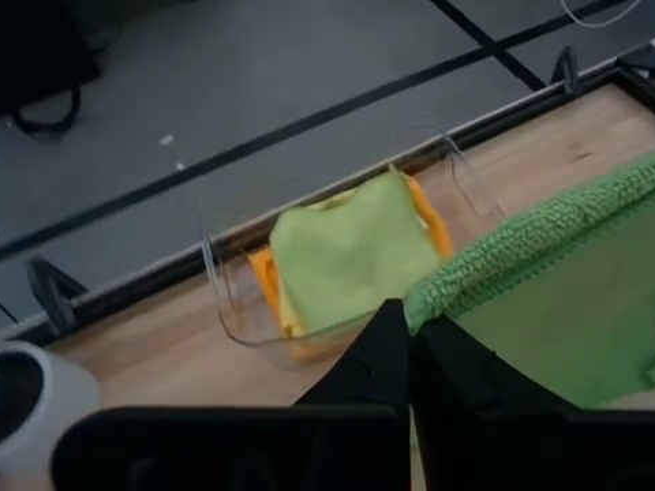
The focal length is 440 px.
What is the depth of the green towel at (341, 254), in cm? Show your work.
True size ≈ 15.0 cm
Endpoints: (284, 281), (419, 219)
Size in the image = sqrt((419 - 284)^2 + (281 - 219)^2) = 149 px
Distance = focal length * true size / size in the image = 440 * 15.0 / 149 = 44.3 cm
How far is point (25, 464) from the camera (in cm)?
37.6
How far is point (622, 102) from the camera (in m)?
0.58
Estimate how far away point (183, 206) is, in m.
1.60
